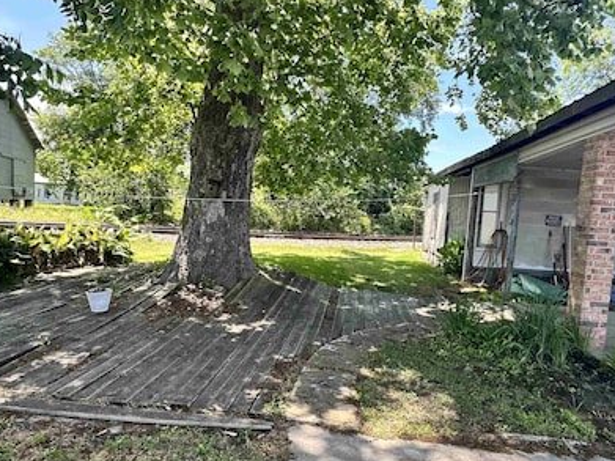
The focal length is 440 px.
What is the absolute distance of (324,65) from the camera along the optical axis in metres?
6.45

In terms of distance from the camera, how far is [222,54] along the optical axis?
482 cm

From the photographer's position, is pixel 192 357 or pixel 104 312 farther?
pixel 104 312

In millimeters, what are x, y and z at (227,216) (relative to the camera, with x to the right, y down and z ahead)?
(-1243, -214, 6860)

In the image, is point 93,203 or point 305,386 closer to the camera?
point 305,386

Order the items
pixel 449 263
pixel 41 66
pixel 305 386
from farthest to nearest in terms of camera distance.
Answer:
pixel 449 263, pixel 305 386, pixel 41 66

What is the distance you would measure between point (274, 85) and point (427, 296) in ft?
15.5

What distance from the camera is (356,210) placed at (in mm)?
20337

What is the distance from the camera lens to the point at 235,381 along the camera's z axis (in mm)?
3748

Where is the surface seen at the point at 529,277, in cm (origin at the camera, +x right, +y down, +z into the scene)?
(425, 91, 847)

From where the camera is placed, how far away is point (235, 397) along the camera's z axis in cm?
342

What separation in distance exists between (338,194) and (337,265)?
849 cm

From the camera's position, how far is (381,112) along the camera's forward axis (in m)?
9.63

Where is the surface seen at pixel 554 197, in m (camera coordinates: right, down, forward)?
(4.88, -0.65, 8.79)

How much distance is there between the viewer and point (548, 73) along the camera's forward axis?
4.41m

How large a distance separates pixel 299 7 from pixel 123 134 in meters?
4.73

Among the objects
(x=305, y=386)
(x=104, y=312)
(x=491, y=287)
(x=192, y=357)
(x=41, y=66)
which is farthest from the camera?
(x=491, y=287)

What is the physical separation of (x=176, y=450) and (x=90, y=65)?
27316 millimetres

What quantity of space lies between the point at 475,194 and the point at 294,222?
34.6ft

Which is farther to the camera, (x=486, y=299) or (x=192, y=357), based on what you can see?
(x=486, y=299)

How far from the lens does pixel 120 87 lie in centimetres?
918

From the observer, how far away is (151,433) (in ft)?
9.18

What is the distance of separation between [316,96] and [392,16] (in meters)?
2.37
